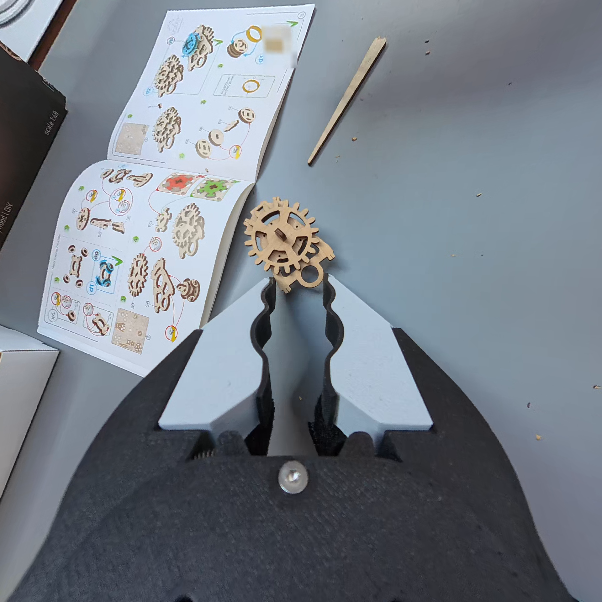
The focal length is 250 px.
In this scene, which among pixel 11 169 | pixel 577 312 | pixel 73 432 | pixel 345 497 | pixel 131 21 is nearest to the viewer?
pixel 345 497

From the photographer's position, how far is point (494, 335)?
0.135 m

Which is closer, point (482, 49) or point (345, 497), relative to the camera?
point (345, 497)

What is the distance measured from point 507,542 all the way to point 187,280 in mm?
174

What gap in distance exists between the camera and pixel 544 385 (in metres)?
0.126

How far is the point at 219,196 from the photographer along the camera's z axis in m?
0.171

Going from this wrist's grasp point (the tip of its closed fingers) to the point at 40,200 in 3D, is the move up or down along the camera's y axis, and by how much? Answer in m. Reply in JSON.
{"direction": "up", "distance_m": 0.075}

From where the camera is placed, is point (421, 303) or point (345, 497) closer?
point (345, 497)

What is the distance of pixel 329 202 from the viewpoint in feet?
0.551

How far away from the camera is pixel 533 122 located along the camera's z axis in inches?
5.89

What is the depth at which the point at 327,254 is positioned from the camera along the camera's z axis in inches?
5.76

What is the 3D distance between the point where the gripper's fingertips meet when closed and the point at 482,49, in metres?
0.191

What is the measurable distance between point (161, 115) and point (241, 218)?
122 millimetres

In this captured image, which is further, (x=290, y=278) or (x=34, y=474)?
(x=34, y=474)

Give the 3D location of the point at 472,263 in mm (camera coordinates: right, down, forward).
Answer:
(97, -21, 143)

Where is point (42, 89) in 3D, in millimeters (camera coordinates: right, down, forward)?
(-223, -183, 218)

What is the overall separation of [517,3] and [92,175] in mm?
321

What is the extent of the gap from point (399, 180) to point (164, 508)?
18.4 centimetres

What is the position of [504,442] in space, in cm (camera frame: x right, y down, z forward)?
(10.1, 7.0, 12.5)

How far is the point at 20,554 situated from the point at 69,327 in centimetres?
15.1

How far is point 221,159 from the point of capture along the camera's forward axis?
18.8 cm

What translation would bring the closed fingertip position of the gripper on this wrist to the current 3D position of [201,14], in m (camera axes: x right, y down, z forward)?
(-0.087, -0.238, 0.070)

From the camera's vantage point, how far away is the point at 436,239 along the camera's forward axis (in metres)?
0.150

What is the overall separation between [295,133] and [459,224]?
0.128 metres

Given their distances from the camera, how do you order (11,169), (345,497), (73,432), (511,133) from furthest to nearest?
1. (11,169)
2. (73,432)
3. (511,133)
4. (345,497)

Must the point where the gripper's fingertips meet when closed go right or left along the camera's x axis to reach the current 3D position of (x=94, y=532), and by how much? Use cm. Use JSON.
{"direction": "left", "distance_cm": 3.5}

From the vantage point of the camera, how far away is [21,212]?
8.95 inches
